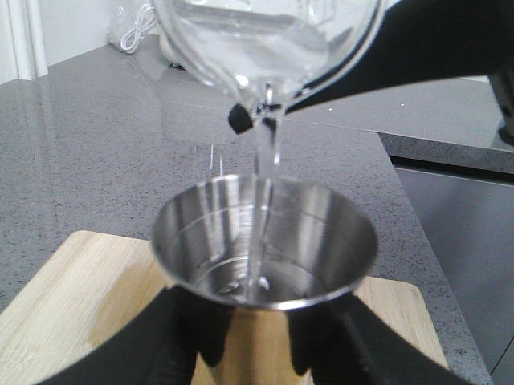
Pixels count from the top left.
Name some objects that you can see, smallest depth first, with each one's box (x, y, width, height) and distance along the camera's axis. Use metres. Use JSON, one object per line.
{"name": "wooden cutting board", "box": [0, 231, 447, 154], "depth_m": 0.272}
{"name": "white cable in bag", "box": [110, 2, 47, 52], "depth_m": 1.032}

